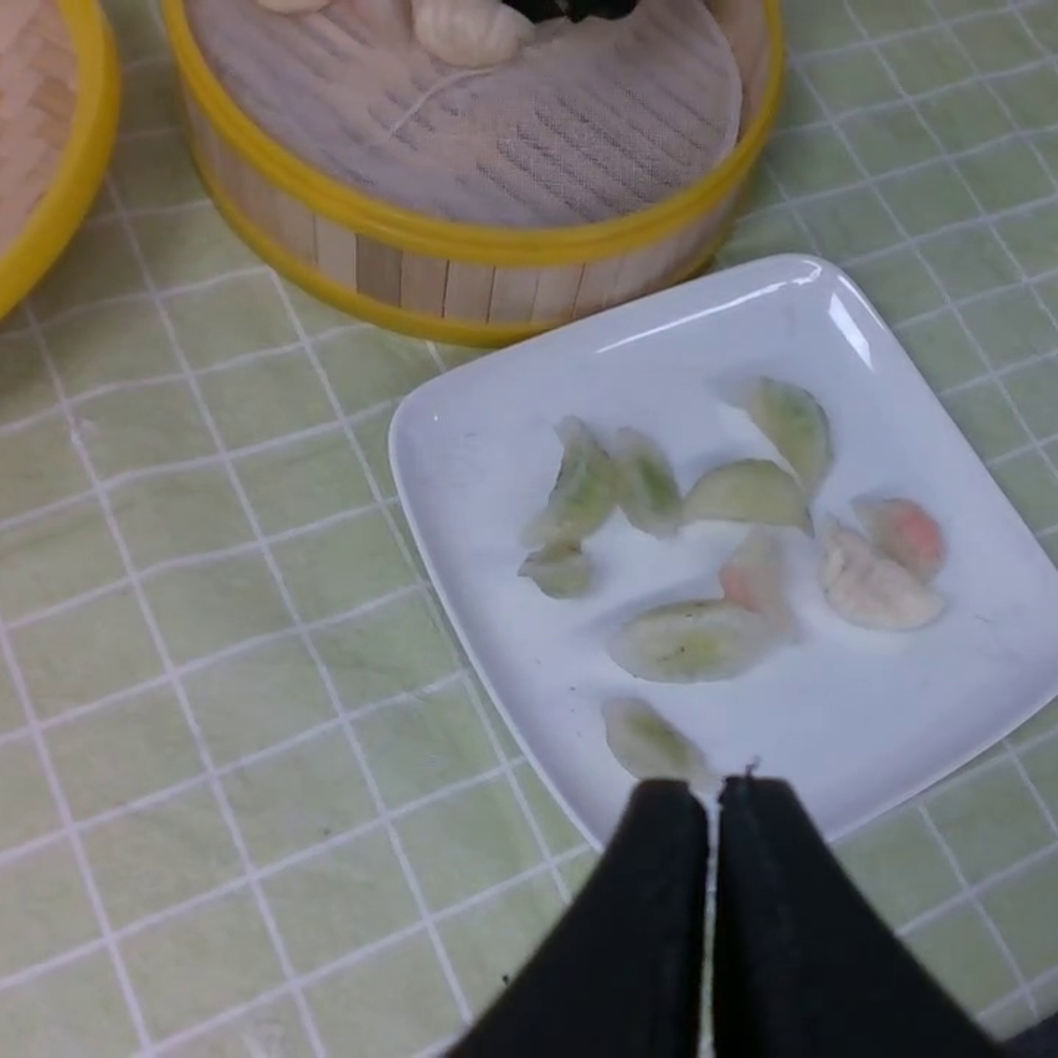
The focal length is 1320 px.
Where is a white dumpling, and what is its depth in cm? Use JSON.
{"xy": [880, 597], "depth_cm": 53.4}
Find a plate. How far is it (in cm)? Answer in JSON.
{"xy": [867, 710], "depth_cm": 53.0}
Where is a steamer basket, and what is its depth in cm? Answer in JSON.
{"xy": [463, 284], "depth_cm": 53.1}
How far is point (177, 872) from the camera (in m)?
0.455
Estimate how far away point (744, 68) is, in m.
0.597
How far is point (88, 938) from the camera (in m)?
0.441
